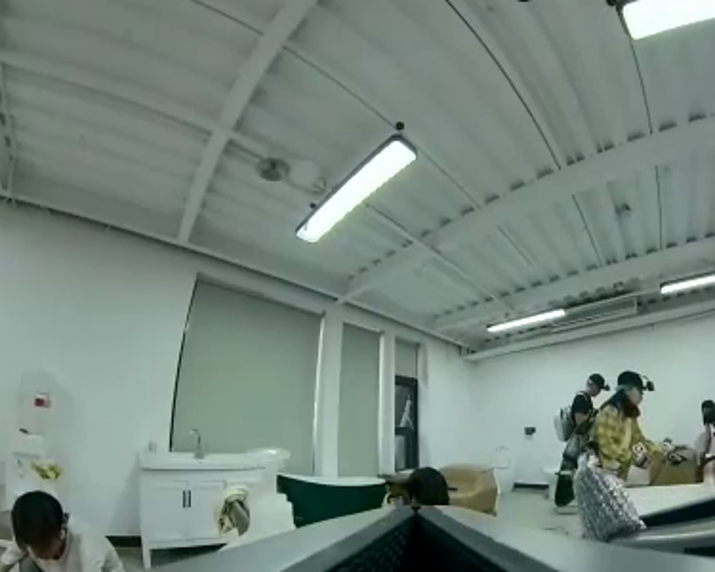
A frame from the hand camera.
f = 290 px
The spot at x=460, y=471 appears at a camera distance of 94.2 in.
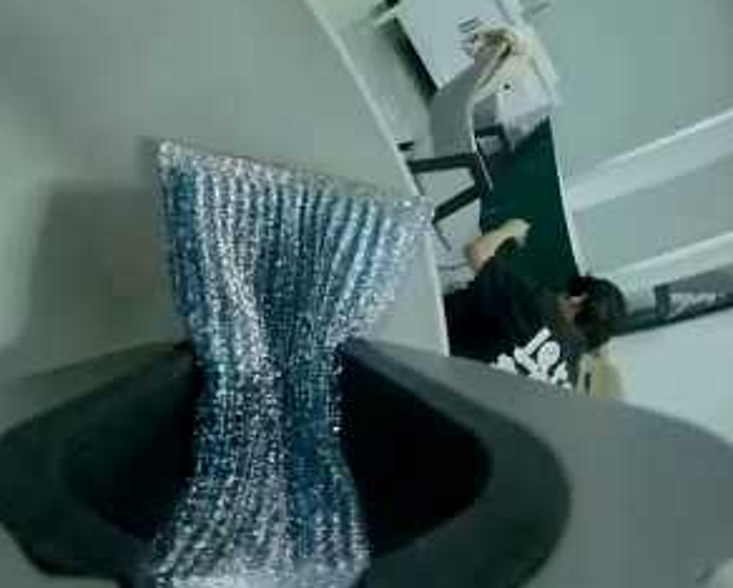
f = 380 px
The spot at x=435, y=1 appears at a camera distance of 71.0 in.
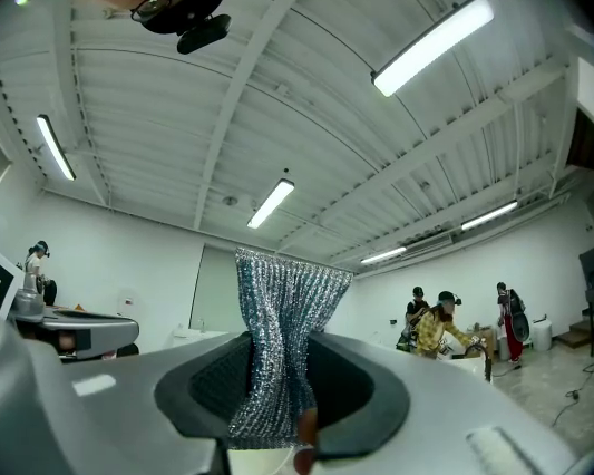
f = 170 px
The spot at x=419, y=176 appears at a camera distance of 80.2 in.
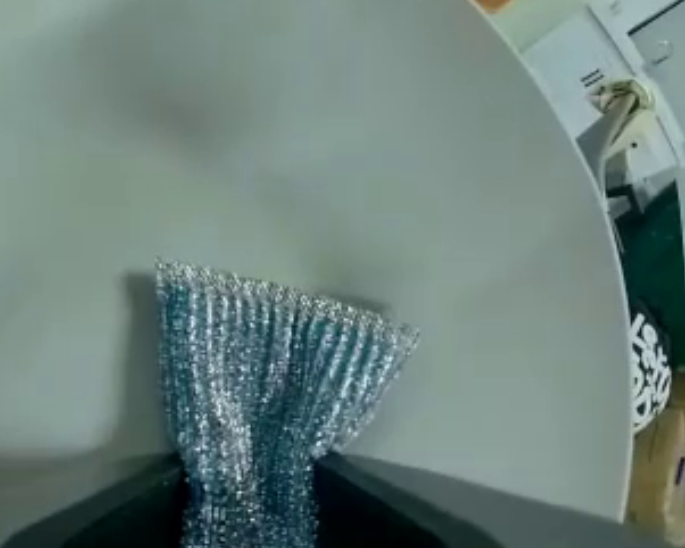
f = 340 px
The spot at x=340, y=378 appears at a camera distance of 4.1 in.
